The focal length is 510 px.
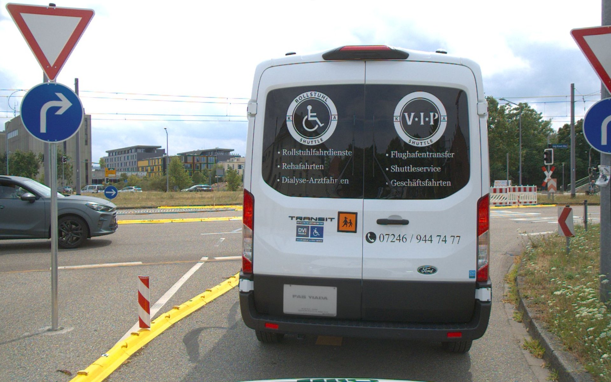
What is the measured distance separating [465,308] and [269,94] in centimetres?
211

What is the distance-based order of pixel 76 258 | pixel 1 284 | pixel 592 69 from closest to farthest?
1. pixel 592 69
2. pixel 1 284
3. pixel 76 258

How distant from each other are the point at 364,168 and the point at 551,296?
12.4 ft

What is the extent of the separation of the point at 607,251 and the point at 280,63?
8.34 m

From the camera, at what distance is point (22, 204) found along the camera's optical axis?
442 inches

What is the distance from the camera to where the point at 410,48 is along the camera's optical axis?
13.0ft

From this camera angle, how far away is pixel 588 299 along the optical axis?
4.99 meters

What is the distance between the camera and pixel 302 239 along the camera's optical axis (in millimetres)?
3830

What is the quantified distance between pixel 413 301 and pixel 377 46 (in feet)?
5.94

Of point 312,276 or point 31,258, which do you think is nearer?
point 312,276

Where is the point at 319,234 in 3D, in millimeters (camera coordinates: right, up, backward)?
(67, -337, -3894)

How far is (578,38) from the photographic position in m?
5.77

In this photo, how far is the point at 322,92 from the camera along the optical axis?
3.94 meters

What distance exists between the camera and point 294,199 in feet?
12.9

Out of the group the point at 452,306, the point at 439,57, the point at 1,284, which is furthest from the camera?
the point at 1,284

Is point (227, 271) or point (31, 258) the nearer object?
point (227, 271)

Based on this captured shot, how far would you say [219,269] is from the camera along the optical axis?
30.1ft

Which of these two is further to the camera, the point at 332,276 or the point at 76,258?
the point at 76,258

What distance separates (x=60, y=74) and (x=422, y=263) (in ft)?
13.4

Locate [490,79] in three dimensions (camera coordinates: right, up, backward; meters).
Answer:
(1.36, 0.78, -3.87)

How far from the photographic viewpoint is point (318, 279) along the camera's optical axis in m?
3.83

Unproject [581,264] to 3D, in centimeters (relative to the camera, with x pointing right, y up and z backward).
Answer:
(424, -114, -805)

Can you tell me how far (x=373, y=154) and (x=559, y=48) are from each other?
340 cm
